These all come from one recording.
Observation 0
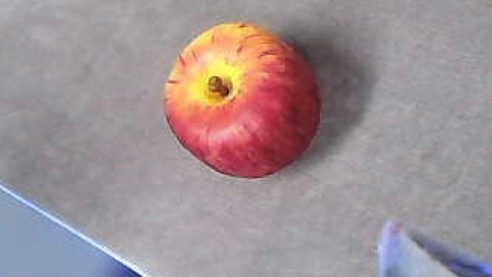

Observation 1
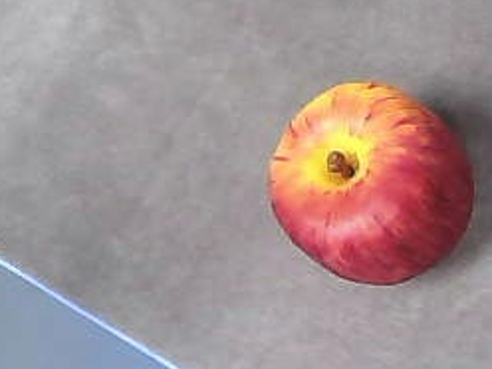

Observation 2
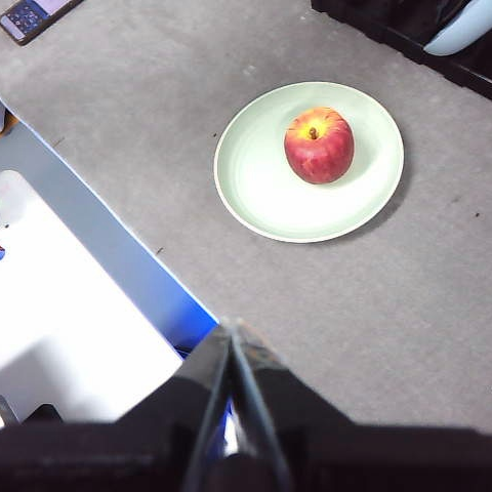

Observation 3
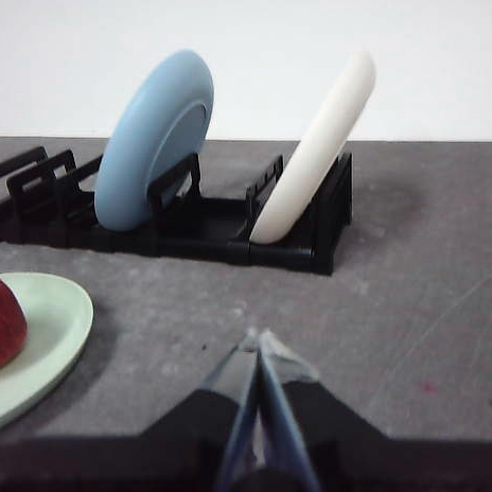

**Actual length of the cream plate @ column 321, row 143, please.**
17.2 centimetres

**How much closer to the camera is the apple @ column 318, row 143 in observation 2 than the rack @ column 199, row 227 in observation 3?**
8.3 centimetres

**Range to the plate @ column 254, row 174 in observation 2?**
52.7 centimetres

